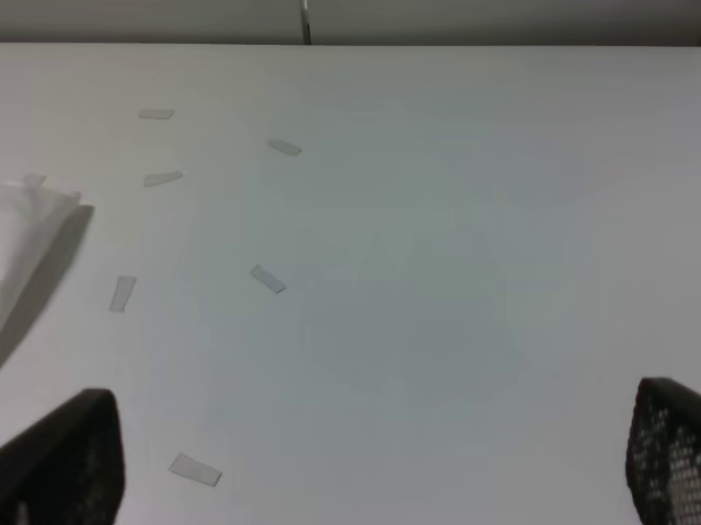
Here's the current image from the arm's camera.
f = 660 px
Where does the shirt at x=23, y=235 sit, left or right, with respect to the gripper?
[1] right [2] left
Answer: 2
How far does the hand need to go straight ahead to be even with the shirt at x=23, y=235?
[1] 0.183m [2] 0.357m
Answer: 2
